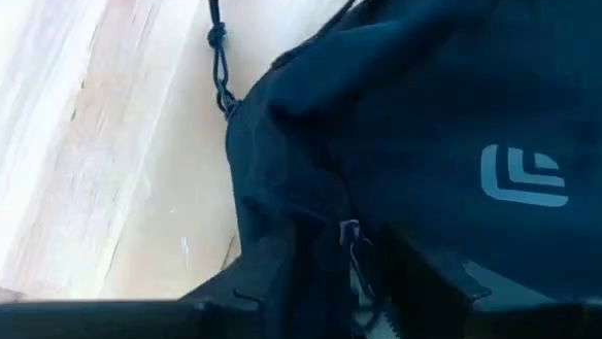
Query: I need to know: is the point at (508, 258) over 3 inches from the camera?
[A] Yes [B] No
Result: A
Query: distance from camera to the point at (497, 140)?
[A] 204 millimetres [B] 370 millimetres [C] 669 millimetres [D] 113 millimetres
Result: D
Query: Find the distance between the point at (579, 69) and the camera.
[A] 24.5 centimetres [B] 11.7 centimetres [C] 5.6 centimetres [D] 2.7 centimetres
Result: B
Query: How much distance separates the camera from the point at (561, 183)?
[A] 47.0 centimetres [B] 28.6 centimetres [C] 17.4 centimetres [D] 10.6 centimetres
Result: D
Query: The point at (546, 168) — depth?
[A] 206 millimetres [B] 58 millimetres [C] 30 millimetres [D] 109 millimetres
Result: D
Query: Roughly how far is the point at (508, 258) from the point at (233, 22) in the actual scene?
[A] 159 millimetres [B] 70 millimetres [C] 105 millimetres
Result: A
